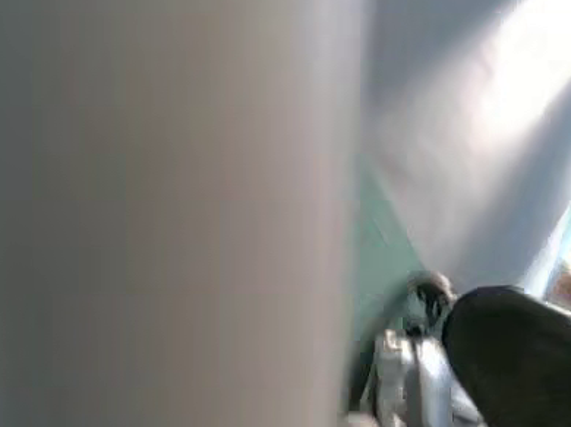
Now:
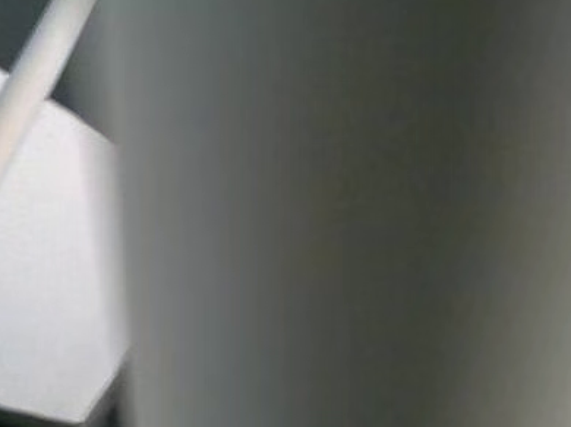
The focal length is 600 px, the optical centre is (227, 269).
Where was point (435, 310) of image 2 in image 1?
out of view
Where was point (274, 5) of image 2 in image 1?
out of view
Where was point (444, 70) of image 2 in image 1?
out of view
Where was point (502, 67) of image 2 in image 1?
out of view
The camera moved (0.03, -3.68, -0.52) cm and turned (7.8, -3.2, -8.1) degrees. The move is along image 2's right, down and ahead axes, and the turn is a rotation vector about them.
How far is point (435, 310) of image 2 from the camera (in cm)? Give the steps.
Match in image 1: out of view, so can't triangulate
Depth ≈ 5.2 cm
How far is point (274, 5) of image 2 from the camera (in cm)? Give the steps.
Match in image 1: out of view, so can't triangulate
Depth ≈ 4.8 cm
